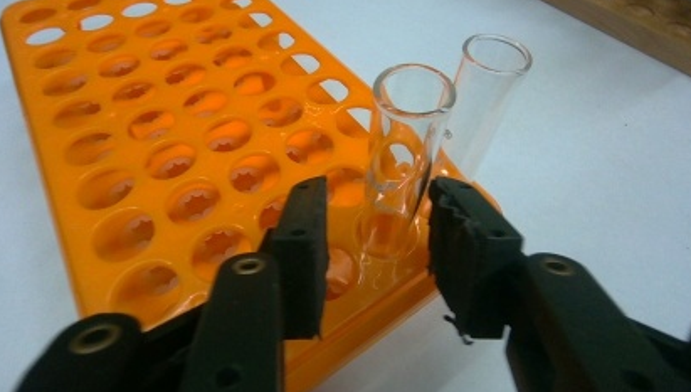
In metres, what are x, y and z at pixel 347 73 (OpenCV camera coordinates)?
(0.001, -0.054, 0.160)

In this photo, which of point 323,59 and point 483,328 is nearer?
point 483,328

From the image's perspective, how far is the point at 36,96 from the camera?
0.151 meters

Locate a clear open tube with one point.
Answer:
[402, 152]

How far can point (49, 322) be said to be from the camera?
14.4 centimetres

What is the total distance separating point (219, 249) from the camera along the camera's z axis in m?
0.115

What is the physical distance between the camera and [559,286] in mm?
62

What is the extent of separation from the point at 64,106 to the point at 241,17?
92mm

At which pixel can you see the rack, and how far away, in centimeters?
(158, 120), 14.6 centimeters

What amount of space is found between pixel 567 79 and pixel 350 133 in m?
0.181

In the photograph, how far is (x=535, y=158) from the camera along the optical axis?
7.79 inches

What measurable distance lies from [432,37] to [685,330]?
21.8 centimetres

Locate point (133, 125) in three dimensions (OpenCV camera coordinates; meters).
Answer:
(-0.084, -0.028, 0.144)

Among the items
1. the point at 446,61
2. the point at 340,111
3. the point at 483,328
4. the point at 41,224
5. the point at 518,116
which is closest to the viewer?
the point at 483,328

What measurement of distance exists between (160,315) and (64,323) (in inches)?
3.08

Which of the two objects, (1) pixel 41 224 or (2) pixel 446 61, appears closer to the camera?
(1) pixel 41 224

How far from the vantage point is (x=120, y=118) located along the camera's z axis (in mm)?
144

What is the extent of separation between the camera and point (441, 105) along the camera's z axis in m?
0.064

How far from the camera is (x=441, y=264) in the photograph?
0.088m
